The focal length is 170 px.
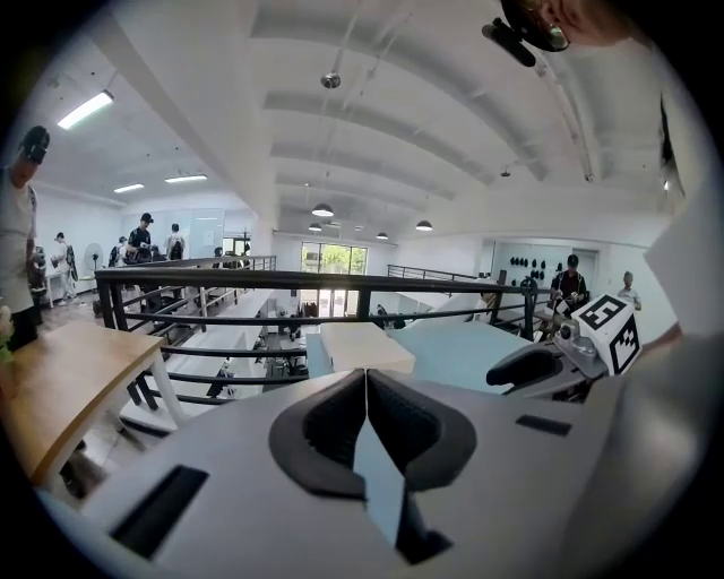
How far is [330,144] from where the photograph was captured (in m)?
3.085

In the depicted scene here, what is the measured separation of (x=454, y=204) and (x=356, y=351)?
19.661 ft

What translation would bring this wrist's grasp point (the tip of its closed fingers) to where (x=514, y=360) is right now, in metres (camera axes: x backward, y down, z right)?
(-0.062, 0.041, 0.192)

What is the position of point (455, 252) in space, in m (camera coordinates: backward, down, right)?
(-5.083, -1.168, 3.002)

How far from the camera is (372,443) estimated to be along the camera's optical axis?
0.259m

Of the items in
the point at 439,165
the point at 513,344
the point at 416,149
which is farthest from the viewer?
the point at 439,165

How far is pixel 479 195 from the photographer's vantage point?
4.031 m

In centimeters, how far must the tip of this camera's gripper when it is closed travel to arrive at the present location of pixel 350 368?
33.1

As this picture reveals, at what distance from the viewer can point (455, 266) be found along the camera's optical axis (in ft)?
16.667

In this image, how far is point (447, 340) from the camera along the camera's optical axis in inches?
29.79

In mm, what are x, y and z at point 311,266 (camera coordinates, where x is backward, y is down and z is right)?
(-6040, -817, -1848)

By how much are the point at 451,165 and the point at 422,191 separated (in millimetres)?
1517

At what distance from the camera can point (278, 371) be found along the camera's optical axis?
387.6 centimetres

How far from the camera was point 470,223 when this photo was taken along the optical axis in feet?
14.477

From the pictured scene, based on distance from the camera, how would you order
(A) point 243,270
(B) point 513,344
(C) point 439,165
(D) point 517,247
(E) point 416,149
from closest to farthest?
1. (A) point 243,270
2. (B) point 513,344
3. (E) point 416,149
4. (C) point 439,165
5. (D) point 517,247

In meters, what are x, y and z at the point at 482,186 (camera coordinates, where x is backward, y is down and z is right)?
(-3.769, -2.872, 3.343)

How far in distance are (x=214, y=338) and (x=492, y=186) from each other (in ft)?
21.353

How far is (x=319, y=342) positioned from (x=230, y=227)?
5.010 m

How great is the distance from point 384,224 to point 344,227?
1.479 m

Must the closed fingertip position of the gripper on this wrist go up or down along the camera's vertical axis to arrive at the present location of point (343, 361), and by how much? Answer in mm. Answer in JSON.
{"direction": "down", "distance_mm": 140}

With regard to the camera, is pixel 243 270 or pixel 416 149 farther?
pixel 416 149

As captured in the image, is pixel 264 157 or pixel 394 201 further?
pixel 394 201

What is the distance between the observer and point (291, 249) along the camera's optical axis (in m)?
6.012

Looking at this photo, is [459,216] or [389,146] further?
[459,216]

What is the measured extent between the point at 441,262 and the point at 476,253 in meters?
1.189

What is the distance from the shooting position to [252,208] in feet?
10.246

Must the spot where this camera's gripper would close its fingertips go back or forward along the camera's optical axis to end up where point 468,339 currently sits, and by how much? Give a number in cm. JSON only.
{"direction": "forward", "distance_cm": 66.6}
